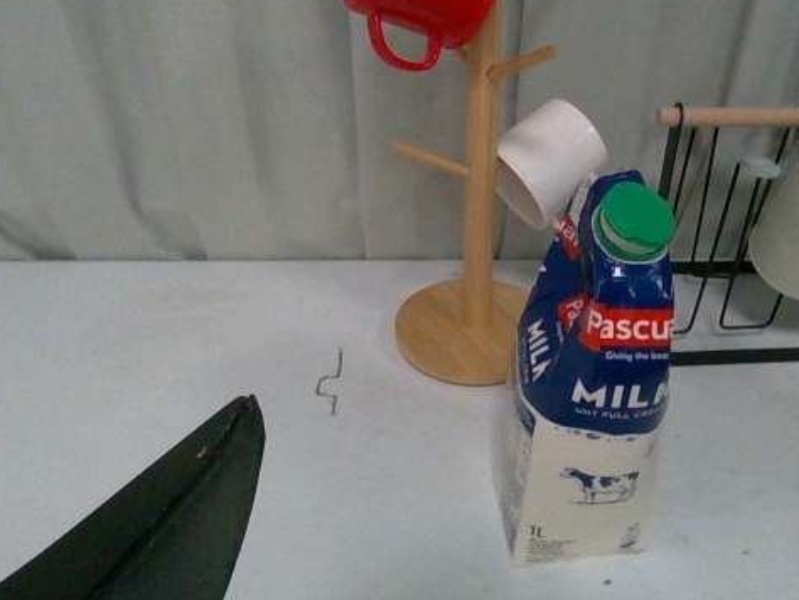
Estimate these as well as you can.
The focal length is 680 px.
> For alignment with the milk near (592,386), would you move the gripper left or right?
right
> Could you estimate how far the milk near (592,386) is from the camera? In centimeters, please. Leave out the unit.
28.4
